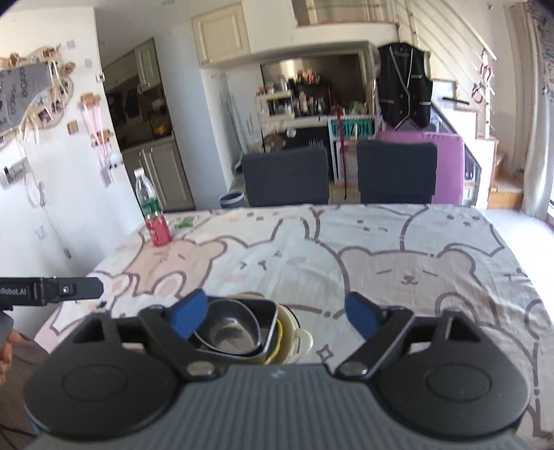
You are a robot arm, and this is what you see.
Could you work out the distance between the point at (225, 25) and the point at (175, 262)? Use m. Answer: 2.05
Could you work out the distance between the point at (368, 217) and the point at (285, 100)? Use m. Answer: 1.80
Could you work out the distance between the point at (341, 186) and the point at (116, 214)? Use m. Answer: 1.80
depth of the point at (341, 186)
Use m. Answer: 2.23
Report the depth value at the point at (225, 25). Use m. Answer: 1.59
